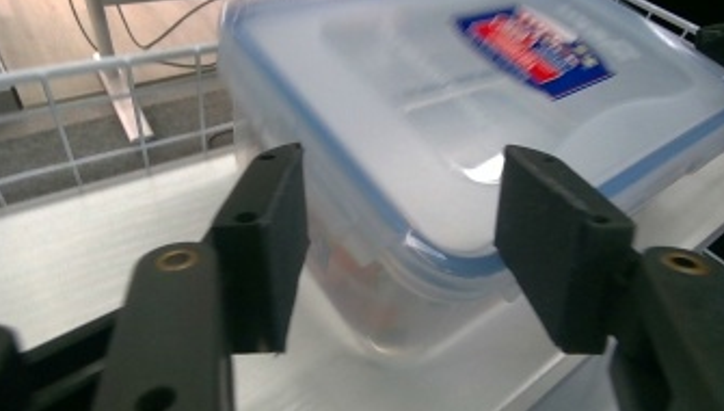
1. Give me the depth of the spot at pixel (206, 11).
Maybe 76.9 in.
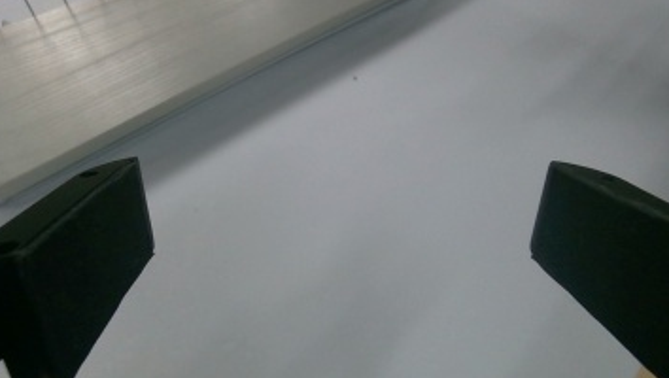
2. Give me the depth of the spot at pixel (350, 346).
Maybe 6.8 in.
